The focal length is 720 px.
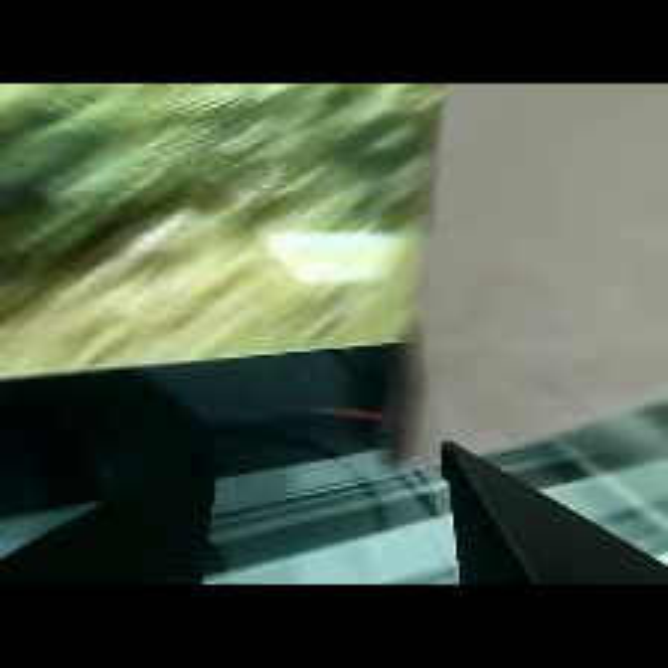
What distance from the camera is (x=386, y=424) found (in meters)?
0.226

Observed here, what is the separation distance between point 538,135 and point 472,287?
45mm

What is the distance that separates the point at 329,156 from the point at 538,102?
6.2 cm

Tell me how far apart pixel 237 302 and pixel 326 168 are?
39 millimetres

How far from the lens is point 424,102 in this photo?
175 mm

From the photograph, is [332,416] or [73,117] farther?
[332,416]

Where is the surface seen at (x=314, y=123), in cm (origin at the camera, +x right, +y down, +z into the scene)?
(0.1, -5.1, 16.5)

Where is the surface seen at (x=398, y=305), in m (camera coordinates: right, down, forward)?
(0.024, -0.011, 0.201)

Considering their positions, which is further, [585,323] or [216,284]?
[585,323]

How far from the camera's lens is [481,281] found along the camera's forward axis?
21.1 centimetres

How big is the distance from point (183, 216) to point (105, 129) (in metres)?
0.025

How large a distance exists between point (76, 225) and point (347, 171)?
0.065 m

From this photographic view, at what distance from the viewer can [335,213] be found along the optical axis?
17.8 cm

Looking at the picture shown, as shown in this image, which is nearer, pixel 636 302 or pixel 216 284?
pixel 216 284

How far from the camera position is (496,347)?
0.226 m

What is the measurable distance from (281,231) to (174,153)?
3.3 centimetres

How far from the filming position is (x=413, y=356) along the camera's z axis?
214 millimetres

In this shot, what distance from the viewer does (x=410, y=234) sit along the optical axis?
0.628 ft

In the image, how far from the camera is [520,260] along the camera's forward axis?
0.700ft

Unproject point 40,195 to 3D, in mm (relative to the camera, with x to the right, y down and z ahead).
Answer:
(-55, -31, 146)

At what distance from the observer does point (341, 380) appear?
212mm
